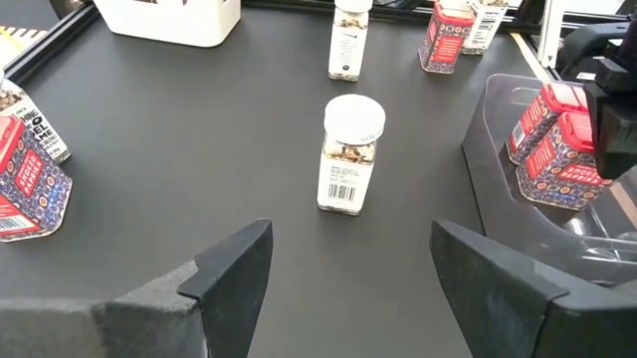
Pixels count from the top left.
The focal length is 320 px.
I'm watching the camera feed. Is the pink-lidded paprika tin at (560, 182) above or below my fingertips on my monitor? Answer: above
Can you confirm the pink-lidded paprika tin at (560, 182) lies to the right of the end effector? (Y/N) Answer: Y
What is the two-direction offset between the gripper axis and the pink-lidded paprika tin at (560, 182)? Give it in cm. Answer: right 21.9 centimetres and down 4.9 centimetres
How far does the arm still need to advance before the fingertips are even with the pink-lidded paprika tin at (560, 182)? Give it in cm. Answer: 19.3 centimetres
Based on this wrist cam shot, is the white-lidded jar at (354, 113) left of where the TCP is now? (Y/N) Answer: N
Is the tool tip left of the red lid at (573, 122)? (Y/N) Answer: Y
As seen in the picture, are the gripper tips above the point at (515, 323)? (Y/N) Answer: Y
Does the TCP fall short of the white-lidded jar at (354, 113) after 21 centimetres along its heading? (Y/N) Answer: N
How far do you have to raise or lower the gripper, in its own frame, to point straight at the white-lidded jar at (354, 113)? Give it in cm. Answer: up 2.1 centimetres
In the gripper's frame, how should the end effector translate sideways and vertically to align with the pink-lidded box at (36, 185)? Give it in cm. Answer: left 24.4 centimetres and down 3.6 centimetres
